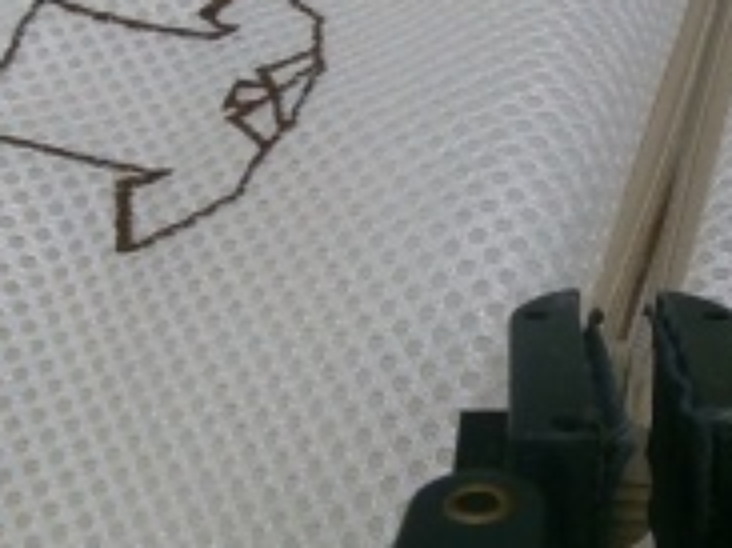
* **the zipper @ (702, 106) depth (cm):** 15.7
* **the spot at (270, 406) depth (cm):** 14.4
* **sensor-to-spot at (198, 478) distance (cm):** 14.1
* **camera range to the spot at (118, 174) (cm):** 17.0
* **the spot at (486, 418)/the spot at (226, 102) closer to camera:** spot at (486, 418)
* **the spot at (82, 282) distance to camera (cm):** 16.0
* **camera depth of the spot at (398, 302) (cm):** 14.5
